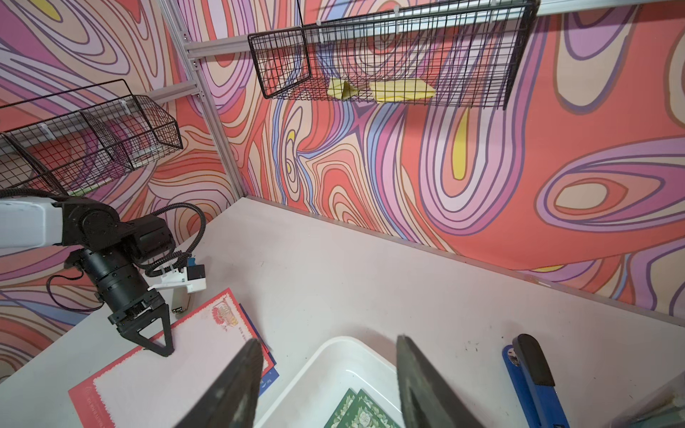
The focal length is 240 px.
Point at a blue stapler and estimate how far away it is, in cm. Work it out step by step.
Position in the image: (529, 370)
Opposite edges: (516, 391), (552, 378)
Size in pixels = sqrt((552 - 516)^2 + (391 - 378)^2) = 38 px
True size ≈ 5.7 cm
Distance from the camera = focal length * true size / size in pixels = 240 * 5.7 / 38 = 36.0 cm
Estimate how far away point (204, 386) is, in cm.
43.0
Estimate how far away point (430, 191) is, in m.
0.575
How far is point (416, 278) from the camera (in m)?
0.552
